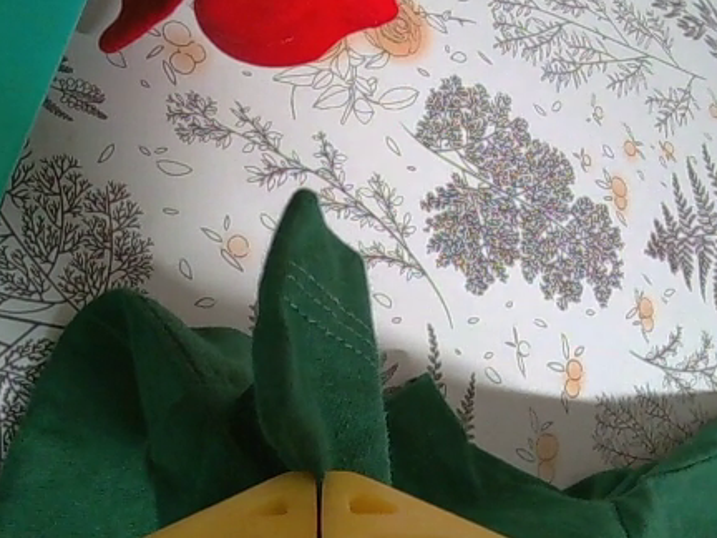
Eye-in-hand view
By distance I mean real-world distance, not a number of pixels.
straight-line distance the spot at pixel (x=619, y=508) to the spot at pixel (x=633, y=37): 23.6 cm
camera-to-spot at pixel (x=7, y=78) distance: 7.9 cm
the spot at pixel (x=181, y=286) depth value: 19.6 cm
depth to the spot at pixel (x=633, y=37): 34.9 cm
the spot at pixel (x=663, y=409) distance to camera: 32.0 cm
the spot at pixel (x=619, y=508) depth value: 27.7 cm
